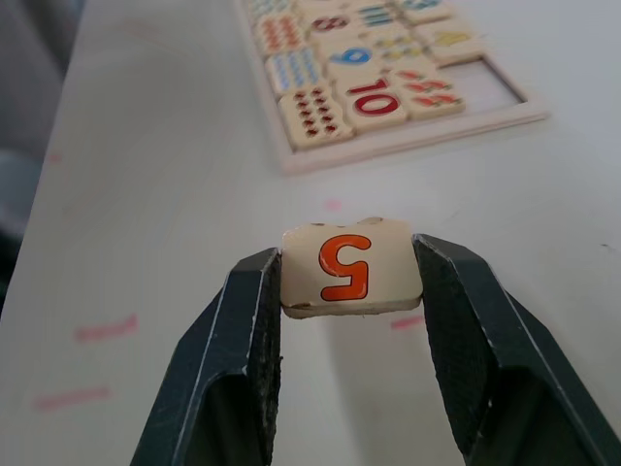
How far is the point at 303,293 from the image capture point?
0.313ft

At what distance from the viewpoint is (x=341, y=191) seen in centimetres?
15.6

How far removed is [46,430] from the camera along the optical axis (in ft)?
0.37

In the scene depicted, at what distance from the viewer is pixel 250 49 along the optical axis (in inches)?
8.51

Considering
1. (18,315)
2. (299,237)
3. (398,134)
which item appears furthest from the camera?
(398,134)

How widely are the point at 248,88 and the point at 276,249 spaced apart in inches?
5.17

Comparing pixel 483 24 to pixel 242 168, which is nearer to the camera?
pixel 242 168

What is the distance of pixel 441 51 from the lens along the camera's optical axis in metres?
0.20

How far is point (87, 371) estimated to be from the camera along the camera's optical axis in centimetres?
12.2

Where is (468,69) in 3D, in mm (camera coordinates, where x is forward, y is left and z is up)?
(192, -82, 84)

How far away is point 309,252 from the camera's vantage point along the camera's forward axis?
0.10 meters

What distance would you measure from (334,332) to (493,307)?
65 millimetres

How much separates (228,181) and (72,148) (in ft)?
0.28

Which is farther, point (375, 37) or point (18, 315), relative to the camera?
point (375, 37)

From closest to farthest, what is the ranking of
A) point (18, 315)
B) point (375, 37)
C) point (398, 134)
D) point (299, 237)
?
point (299, 237) → point (18, 315) → point (398, 134) → point (375, 37)

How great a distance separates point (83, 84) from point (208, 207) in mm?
128

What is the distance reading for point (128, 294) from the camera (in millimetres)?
136

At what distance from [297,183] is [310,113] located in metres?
0.04

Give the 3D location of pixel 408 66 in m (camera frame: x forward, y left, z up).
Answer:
(0.192, -0.051, 0.085)

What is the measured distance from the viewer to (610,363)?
0.362 feet

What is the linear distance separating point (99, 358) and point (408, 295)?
102mm

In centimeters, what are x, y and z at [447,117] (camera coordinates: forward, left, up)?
(17.4, -6.4, 5.3)

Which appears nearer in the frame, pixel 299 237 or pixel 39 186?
pixel 299 237
